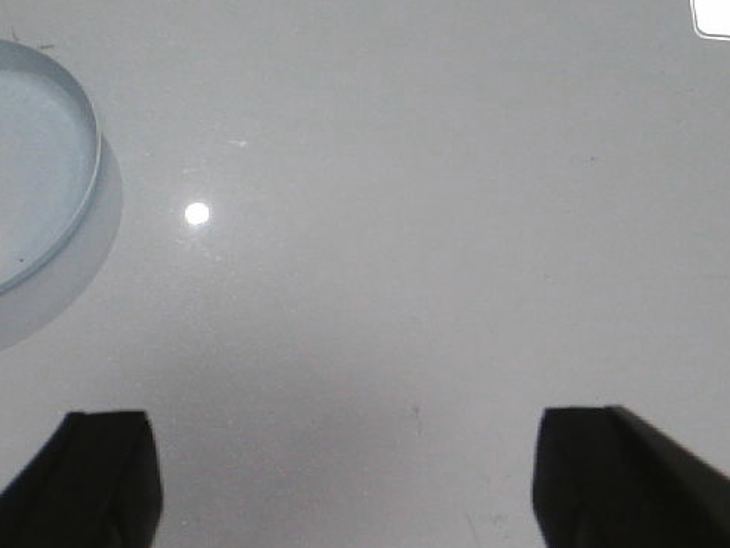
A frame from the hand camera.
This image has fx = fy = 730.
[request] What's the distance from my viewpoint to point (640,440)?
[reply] 0.098 m
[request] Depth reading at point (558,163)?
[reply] 0.437 m
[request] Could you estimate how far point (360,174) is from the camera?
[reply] 0.430 m
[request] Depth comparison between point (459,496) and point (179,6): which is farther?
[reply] Point (179,6)
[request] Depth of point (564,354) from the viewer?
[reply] 0.386 m
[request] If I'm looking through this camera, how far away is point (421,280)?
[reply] 0.401 m
